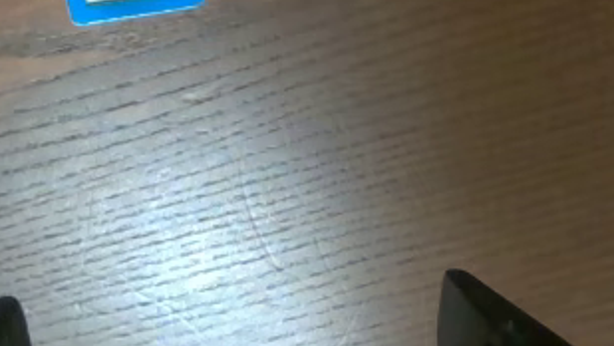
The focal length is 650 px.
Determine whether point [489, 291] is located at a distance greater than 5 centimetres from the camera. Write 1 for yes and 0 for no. 1
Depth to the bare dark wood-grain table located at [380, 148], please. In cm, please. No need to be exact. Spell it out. twenty centimetres
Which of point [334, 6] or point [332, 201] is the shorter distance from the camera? point [334, 6]
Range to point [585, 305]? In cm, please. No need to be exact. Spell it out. twenty-four centimetres
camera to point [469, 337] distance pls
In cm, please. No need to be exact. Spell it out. nine centimetres
